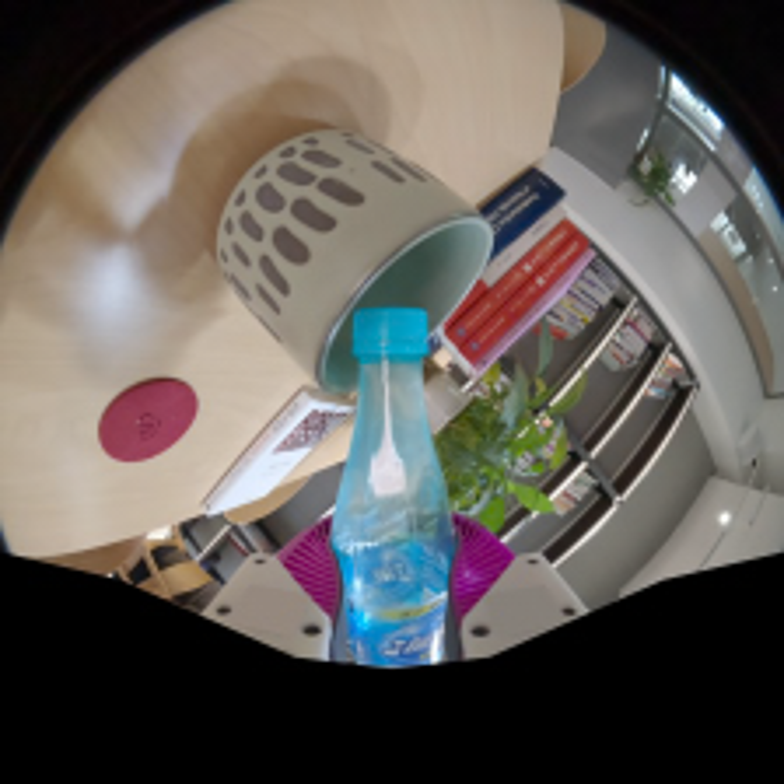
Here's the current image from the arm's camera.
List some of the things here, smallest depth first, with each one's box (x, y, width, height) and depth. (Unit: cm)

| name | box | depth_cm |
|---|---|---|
| beige ceramic pot | [217, 130, 277, 262] | 7.7 |
| red round coaster | [98, 378, 102, 84] | 15.6 |
| dark blue book | [480, 168, 87, 91] | 25.7 |
| white booklet | [480, 203, 87, 84] | 26.3 |
| red book | [462, 231, 126, 133] | 26.7 |
| red book | [452, 220, 126, 126] | 27.9 |
| red book | [444, 280, 46, 63] | 28.1 |
| white booklet | [203, 388, 151, 126] | 35.9 |
| magazine rack shelf | [500, 242, 200, 322] | 170.8 |

